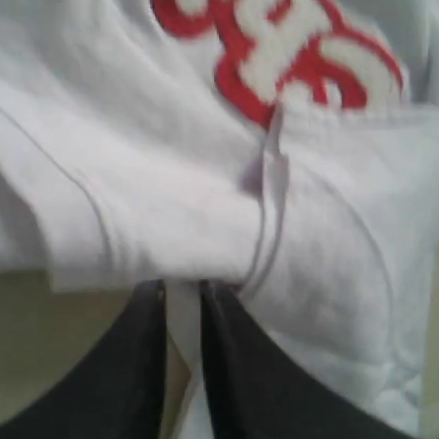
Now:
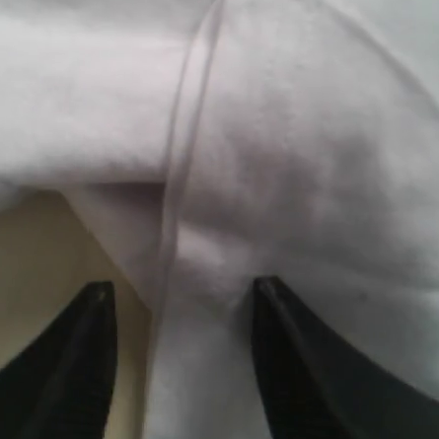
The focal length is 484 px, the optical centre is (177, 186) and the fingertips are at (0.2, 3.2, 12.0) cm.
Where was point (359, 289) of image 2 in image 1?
[331, 363]
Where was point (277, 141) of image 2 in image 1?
[313, 272]
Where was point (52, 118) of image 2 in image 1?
[196, 236]
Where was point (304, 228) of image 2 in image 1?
[311, 323]
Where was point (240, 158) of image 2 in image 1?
[291, 278]
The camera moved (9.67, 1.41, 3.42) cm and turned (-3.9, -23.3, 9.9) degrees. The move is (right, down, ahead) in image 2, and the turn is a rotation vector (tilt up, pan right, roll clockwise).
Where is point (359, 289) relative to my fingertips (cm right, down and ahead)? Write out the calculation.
Match in image 1: (331, 363)
Lens distortion: small
Corrected for the turn = (331, 363) rotated by (3.9, 23.3, -9.9) degrees = (625, 313)
Disparity in x = 625 − 359 = 266 px
Pixels from centre = 625 − 177 = 448 px
Depth = (focal length × move right − pixels from centre × move ahead) / disparity = (484 × 9.67 − 448 × 3.42) / 266 = (4680.28 − 1532.16) / 266 = 3148.12 / 266 = 11.8 cm
Right of the camera = (x − centre x) × depth / focal length = (359 − 177) × 11.8 / 484 = 4.4 cm
Down from the camera = (y − centre y) × depth / focal length = (289 − 186) × 11.8 / 484 = 2.5 cm
From the fingertips = (right, down, depth) − fingertips = (4.4, 2.5, 11.8) − (0.2, 3.2, 12.0) = (4.2, -0.7, -0.2) cm
Is that point where the fingertips would close? maybe
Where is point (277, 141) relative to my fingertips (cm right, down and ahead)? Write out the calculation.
Match in image 1: (313, 272)
Lens distortion: small
Corrected for the turn = (313, 272) rotated by (3.9, 23.3, -9.9) degrees = (580, 205)
Disparity in x = 580 − 277 = 303 px
Pixels from centre = 580 − 177 = 403 px
Depth = (focal length × move right − pixels from centre × move ahead) / disparity = (484 × 9.67 − 403 × 3.42) / 303 = (4680.28 − 1378.26) / 303 = 3302.02 / 303 = 10.9 cm
Right of the camera = (x − centre x) × depth / focal length = (277 − 177) × 10.9 / 484 = 2.3 cm
Down from the camera = (y − centre y) × depth / focal length = (141 − 186) × 10.9 / 484 = -1.0 cm
From the fingertips = (right, down, depth) − fingertips = (2.3, -1.0, 10.9) − (0.2, 3.2, 12.0) = (2.1, -4.2, -1.1) cm
Is that point where the fingertips would close? no
